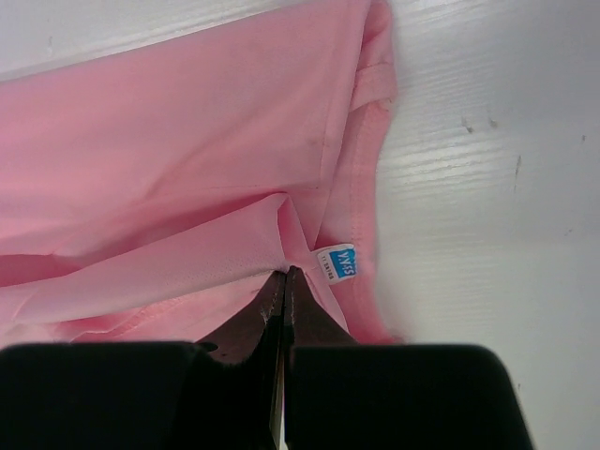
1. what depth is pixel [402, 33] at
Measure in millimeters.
~153 mm
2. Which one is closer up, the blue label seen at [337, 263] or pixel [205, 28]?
pixel [205, 28]
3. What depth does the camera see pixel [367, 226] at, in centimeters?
~19.8 cm
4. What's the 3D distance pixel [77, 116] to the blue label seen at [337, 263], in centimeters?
~15.2 cm
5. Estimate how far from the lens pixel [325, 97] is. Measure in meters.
~0.161 m
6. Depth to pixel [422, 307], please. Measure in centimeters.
~23.0 cm
